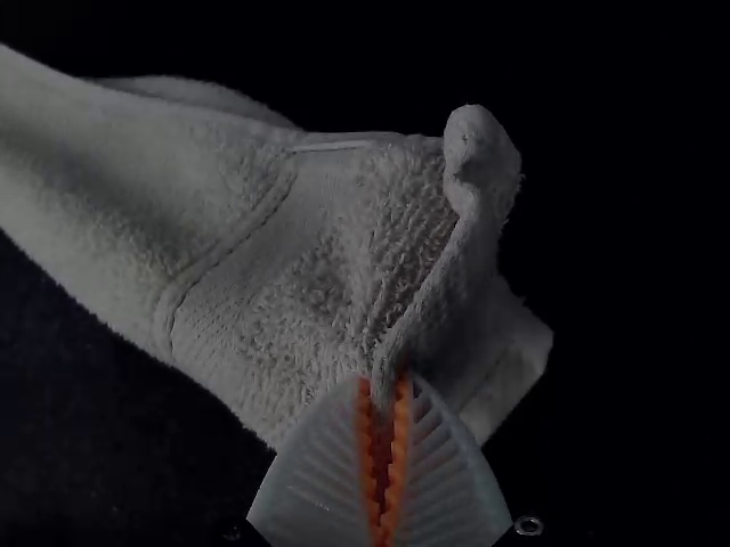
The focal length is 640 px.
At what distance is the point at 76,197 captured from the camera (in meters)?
0.174

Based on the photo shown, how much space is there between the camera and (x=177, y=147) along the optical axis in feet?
0.567

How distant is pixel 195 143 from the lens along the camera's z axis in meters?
0.171

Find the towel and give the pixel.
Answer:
(309, 252)

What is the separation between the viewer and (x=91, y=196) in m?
0.174
